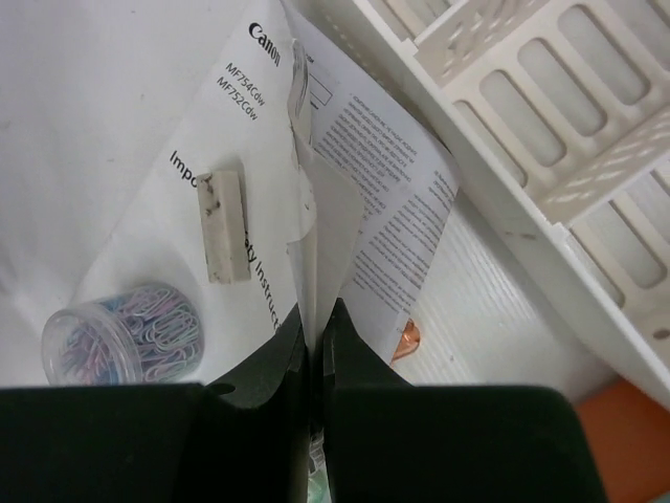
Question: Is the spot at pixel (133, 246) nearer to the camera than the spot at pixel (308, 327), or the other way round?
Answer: spot at pixel (308, 327)

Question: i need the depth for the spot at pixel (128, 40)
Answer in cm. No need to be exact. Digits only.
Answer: 26

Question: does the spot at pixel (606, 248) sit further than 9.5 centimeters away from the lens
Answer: yes

